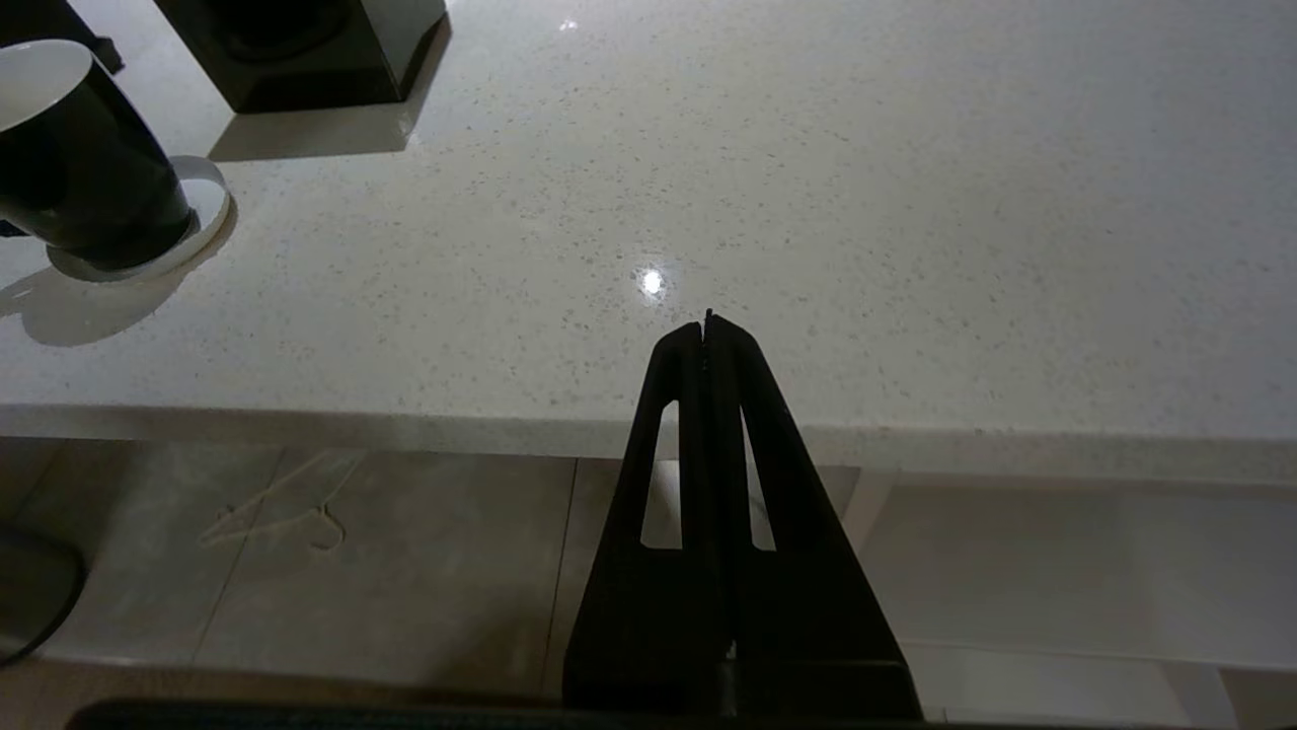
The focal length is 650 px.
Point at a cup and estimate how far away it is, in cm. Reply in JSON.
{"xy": [71, 163], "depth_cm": 32.0}
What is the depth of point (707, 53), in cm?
43.2
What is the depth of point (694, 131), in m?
0.394
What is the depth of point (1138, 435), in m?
0.266
